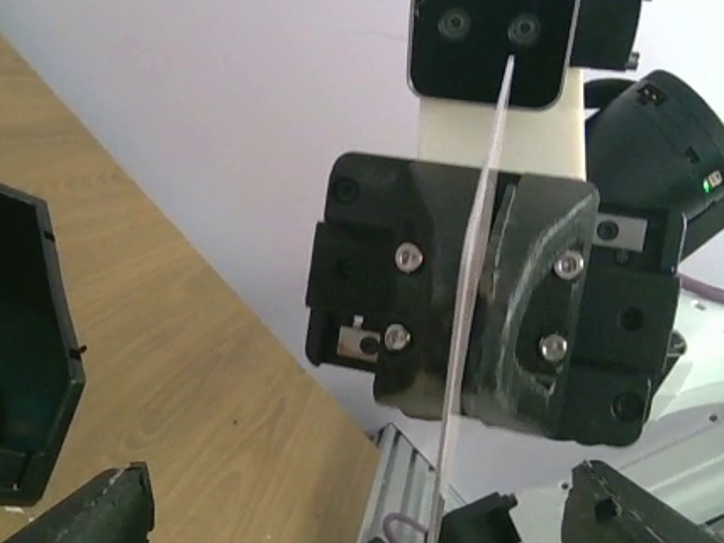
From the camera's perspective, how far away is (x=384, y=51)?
0.676m

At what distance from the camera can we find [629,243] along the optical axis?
0.188 m

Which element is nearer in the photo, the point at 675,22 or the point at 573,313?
the point at 573,313

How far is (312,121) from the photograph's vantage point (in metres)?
0.704

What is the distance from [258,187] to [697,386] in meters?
0.511

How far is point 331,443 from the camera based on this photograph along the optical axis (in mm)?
664

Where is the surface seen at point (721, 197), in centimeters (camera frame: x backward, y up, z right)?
(-25.5, 2.8, 13.8)

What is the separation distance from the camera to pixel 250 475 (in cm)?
52.8

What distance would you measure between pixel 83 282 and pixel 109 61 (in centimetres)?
32.2

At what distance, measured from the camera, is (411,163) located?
181 mm

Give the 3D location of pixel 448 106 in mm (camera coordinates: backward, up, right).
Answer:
(-191, 47, 25)

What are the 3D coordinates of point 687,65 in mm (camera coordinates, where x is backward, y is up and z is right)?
(-619, 192, 303)

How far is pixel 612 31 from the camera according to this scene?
175 mm

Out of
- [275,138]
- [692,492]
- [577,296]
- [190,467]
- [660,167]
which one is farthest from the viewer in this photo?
[275,138]

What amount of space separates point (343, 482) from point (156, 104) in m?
0.449

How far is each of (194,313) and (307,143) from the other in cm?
22.0

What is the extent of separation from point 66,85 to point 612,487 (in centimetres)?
79.3

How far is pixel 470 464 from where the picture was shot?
78.9 centimetres

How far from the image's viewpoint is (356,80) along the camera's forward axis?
687 mm

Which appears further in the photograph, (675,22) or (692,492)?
(675,22)

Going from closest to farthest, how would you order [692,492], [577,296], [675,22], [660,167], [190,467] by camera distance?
1. [577,296]
2. [660,167]
3. [692,492]
4. [190,467]
5. [675,22]

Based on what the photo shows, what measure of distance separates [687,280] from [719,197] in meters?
0.111

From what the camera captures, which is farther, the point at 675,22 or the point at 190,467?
the point at 675,22
